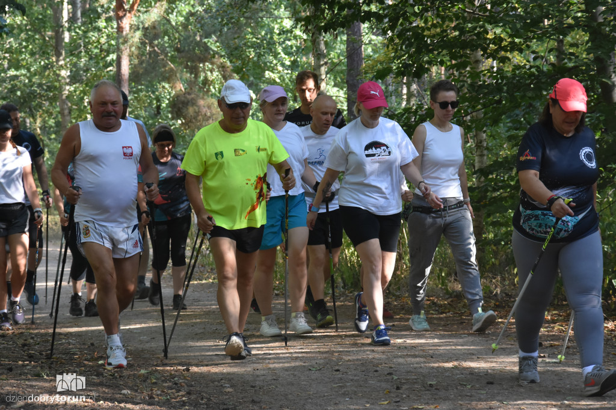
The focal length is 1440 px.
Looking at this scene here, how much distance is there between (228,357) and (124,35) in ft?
117

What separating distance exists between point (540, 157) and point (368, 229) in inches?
138

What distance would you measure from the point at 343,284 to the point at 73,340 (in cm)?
688

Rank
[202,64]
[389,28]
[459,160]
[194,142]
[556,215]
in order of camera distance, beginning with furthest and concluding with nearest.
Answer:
[202,64], [389,28], [459,160], [194,142], [556,215]

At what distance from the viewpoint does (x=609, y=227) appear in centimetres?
1424

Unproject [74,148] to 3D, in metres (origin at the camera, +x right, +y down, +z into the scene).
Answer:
(-1.83, -0.44, 11.24)

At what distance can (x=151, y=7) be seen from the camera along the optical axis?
168 ft

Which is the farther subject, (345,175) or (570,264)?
(345,175)

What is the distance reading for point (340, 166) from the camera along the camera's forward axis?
13.1m

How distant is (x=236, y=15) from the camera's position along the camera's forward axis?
39.7 m

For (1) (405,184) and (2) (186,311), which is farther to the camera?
(2) (186,311)

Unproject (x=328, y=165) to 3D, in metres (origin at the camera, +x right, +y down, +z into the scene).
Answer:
(0.19, -0.36, 13.27)

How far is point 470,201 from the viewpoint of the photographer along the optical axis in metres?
15.2

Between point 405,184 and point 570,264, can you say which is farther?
point 405,184

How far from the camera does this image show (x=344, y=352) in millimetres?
12227

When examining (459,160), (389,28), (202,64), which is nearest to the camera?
(459,160)

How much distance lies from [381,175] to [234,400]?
3.83 metres

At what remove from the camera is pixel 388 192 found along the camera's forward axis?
1301 cm

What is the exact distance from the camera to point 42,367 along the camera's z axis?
11.1 m

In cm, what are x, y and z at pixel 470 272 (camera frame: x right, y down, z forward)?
(154, 64, 1366)

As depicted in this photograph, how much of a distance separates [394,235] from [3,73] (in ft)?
157

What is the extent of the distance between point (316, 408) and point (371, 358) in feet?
8.57

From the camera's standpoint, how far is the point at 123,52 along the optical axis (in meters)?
46.6
